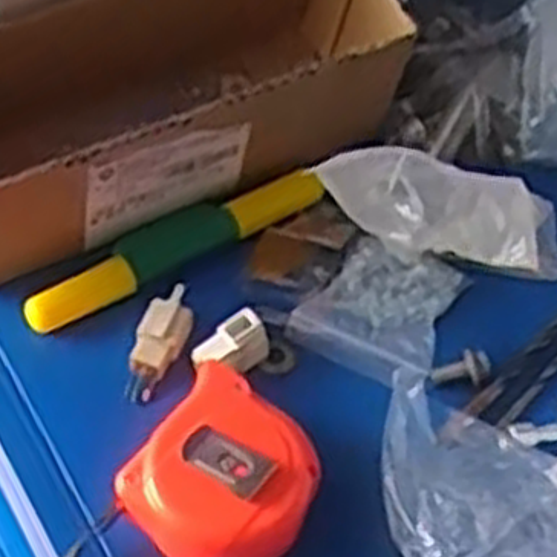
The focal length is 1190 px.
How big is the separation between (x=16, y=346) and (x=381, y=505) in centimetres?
17.2

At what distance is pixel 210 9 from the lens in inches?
21.35

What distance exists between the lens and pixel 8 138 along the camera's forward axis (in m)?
0.542

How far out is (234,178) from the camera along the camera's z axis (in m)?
0.529

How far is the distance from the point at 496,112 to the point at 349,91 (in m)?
0.075

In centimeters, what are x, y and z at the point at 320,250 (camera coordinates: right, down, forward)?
(1.8, -1.2, 52.8)

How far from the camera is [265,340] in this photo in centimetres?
48.8

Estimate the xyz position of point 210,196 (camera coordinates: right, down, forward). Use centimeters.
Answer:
(-3.0, -3.6, 53.1)

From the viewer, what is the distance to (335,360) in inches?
19.20

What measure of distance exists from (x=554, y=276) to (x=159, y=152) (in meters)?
0.178

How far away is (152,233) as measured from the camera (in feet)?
1.716

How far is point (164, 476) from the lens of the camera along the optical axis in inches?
16.95

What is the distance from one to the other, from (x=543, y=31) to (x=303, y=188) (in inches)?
4.56

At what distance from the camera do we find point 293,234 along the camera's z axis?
529 millimetres

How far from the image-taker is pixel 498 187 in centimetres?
43.7

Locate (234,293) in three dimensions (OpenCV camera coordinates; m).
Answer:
(-0.019, 0.006, 0.511)
